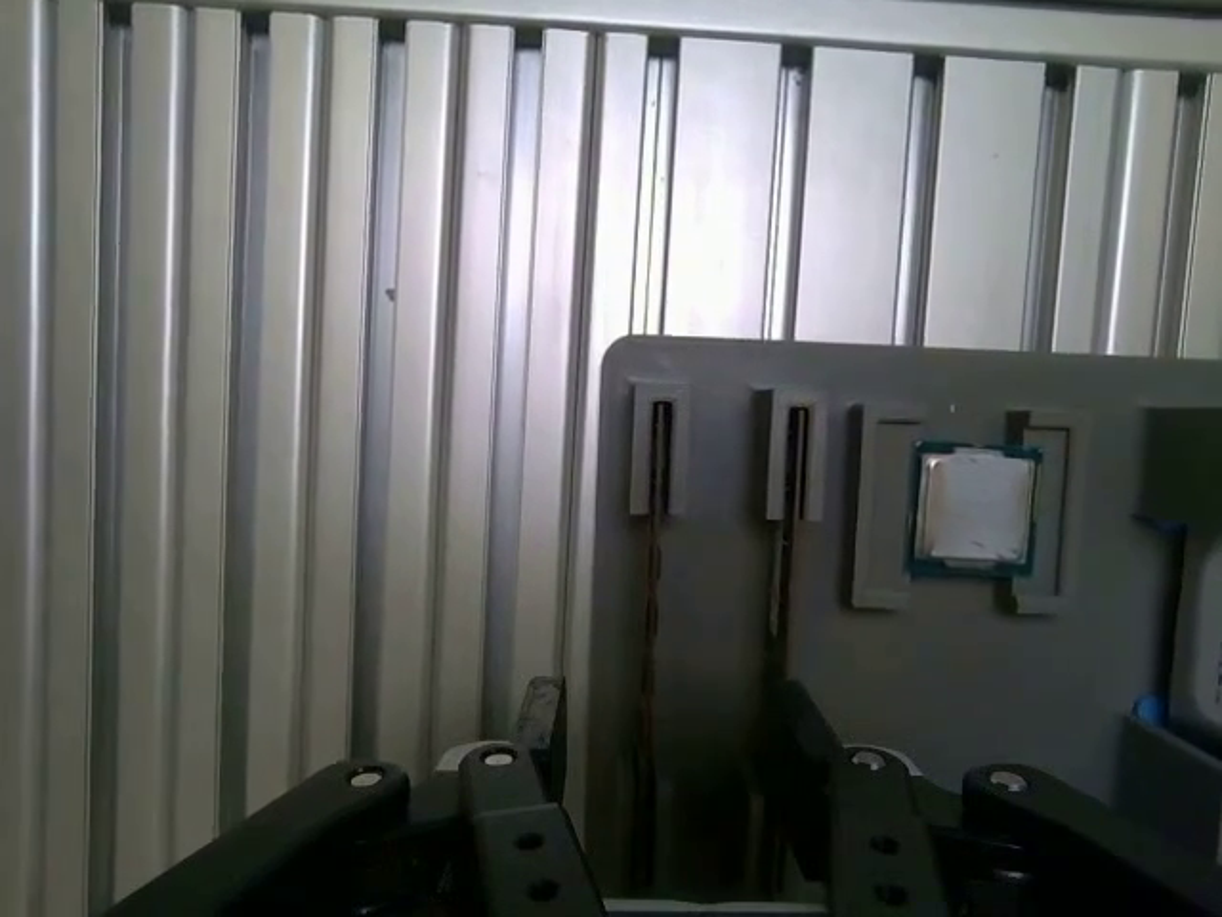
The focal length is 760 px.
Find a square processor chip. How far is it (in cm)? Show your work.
Pixel: (974, 509)
Edge pixels: (969, 575), (977, 447)
Apparent size = √((977 - 969)² + (575 - 447)²) = 128 px
Real size ≈ 3.6 cm
Distance = focal length × real size / apparent size = 760 × 3.6 / 128 = 21.4 cm
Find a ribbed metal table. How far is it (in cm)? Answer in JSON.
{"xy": [289, 383], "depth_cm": 22.3}
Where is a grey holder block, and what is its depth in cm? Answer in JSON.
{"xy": [726, 652], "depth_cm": 22.2}
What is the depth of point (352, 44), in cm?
21.8
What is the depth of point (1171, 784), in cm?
20.6
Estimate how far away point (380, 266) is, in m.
0.22
